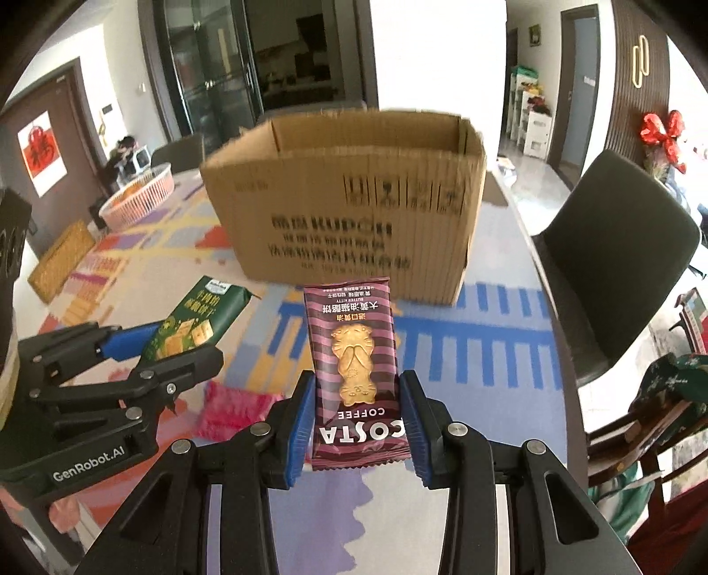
### is the Costa Coffee pack @ (356,376) behind point (553,193) depth-wise
no

### Distance from camera to point (156,138): does it exceed 0.9 meters?
yes

### How far off is point (137,316) from whoever took this picture?
about 0.289 meters

### please estimate depth for point (422,515)
about 0.143 meters

